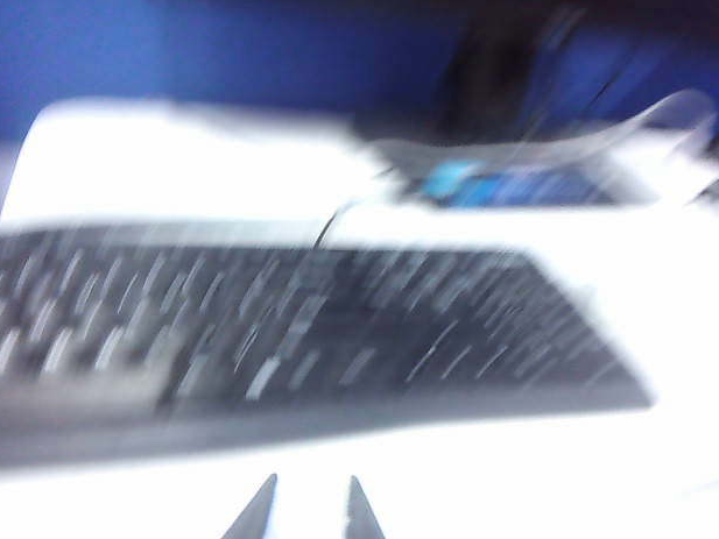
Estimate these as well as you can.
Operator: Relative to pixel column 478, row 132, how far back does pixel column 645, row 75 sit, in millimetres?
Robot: Approx. 153mm
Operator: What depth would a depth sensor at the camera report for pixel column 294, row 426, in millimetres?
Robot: Approx. 208mm
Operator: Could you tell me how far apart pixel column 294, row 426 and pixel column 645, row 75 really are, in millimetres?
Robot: Approx. 686mm
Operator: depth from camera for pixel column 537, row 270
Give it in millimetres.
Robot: Approx. 318mm
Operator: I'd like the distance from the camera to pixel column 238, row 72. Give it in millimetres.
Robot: Approx. 498mm
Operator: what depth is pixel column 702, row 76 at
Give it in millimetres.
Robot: Approx. 706mm
